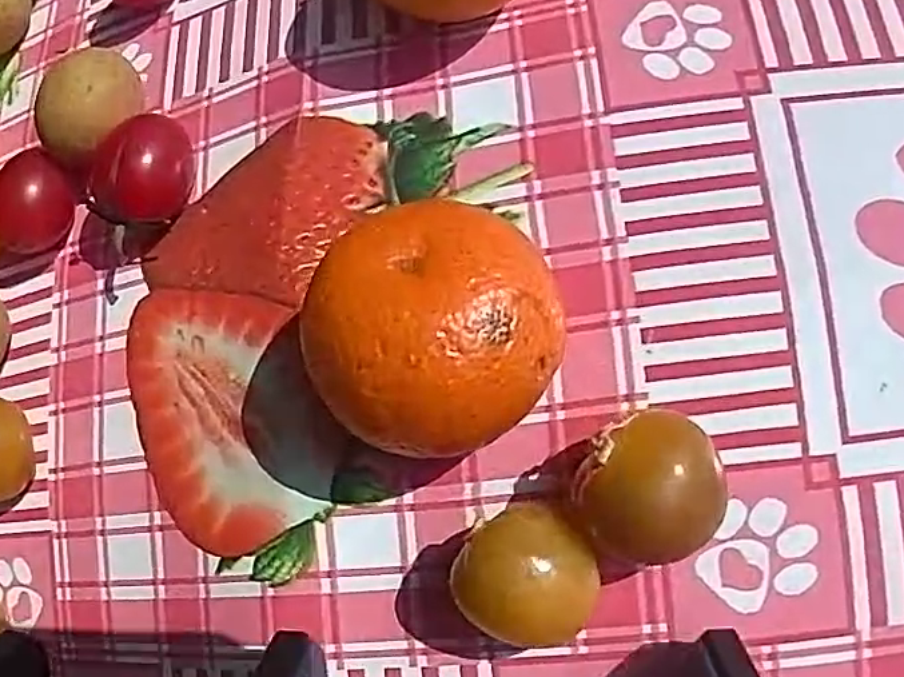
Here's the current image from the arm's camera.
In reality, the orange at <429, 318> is 38 mm wide.
